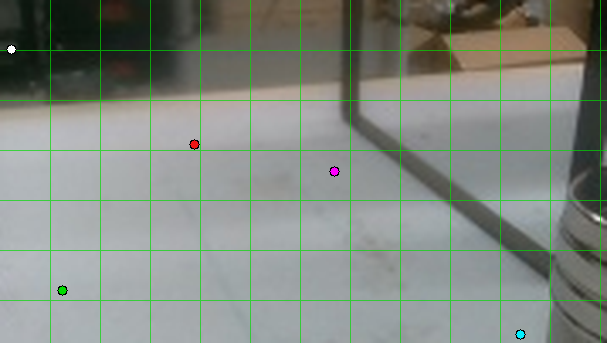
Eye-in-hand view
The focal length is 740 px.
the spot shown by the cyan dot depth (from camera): 240 mm
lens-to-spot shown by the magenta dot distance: 360 mm
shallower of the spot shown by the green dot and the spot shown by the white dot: The spot shown by the green dot
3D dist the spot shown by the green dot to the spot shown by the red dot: 148 mm
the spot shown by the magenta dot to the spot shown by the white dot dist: 2587 mm
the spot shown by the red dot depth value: 393 mm
